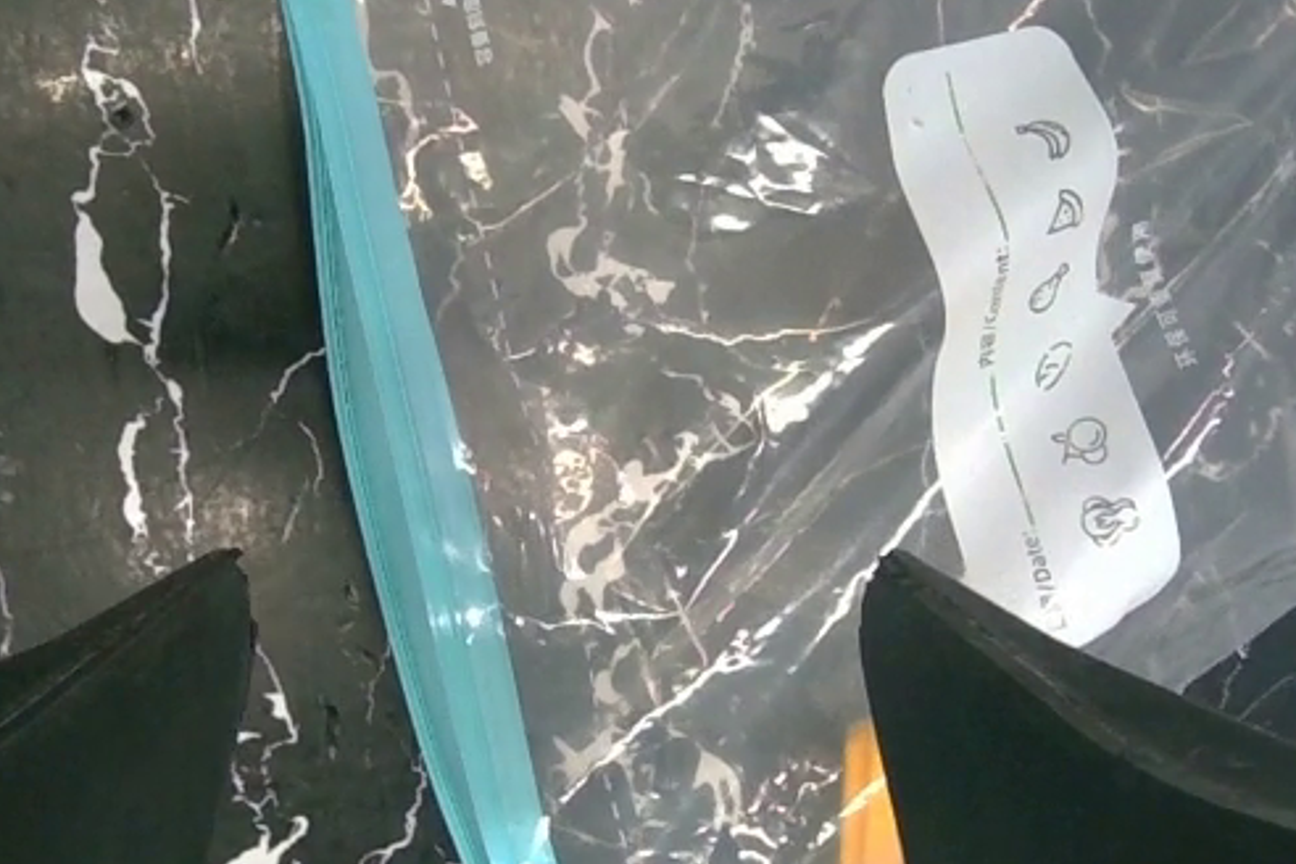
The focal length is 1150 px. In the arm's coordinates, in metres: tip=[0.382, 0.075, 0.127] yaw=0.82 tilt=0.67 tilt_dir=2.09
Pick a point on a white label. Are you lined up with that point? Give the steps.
White label: at (1004, 138)
Spot straight below the gripper: (439, 396)
Offset right in the picture ≈ 0.099 m
Offset up in the picture ≈ 0.055 m
Picture right, in the arm's axes = (cos(yaw), sin(yaw)) = (cos(0.82), sin(0.82)) = (0.682, 0.731)
Picture up, in the arm's axes = (-sin(yaw), cos(yaw)) = (-0.731, 0.682)
Move = offset right × picture right + offset up × picture up = 0.099 × (0.682, 0.731) + 0.055 × (-0.731, 0.682) = (0.027, 0.110) m
New position = tip + move = (0.382, 0.075) + (0.027, 0.110) = (0.409, 0.185) m
Distance to move = √(0.027² + 0.110²) = 0.113 m
Lined up (within 0.02 m)? 0.113 ≥ 0.02, so no
